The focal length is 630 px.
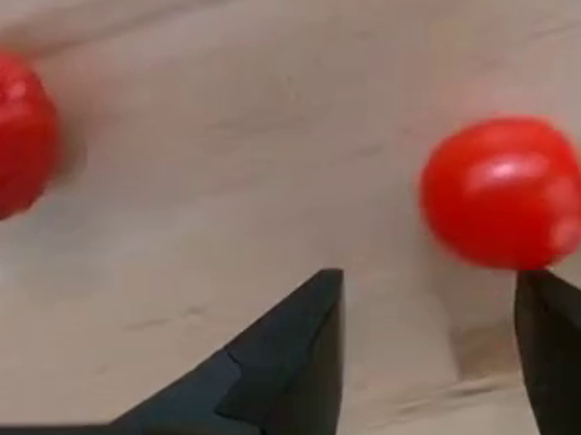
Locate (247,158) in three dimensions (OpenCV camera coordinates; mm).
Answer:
(-7, -10, 110)

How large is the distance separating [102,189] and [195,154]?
0.018 metres

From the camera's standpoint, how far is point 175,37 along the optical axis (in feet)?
0.337

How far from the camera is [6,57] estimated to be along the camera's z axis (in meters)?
0.098

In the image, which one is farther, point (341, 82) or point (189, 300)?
point (189, 300)

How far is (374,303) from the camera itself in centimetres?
12.0

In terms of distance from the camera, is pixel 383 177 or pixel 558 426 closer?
pixel 558 426

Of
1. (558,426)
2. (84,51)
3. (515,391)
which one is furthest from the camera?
(515,391)

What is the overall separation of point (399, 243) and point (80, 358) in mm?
66

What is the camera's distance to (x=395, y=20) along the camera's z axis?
9.8cm

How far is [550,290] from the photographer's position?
9.0 centimetres

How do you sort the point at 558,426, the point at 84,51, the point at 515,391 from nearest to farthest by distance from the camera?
the point at 558,426
the point at 84,51
the point at 515,391

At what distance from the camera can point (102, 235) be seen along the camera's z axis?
4.68 inches

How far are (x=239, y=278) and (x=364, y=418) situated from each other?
0.041 m

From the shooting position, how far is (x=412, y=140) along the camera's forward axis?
0.347 ft

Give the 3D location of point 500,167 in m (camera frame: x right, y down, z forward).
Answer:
(0.032, -0.008, 0.094)

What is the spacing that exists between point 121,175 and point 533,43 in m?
0.073

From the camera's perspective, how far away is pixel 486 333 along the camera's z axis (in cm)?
12.0

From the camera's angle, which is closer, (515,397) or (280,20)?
(280,20)

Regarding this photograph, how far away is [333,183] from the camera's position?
0.362ft

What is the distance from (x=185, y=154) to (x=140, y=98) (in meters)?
0.012

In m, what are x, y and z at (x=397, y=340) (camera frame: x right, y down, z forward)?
(0.021, 0.024, 0.123)

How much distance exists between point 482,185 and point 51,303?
0.272 ft
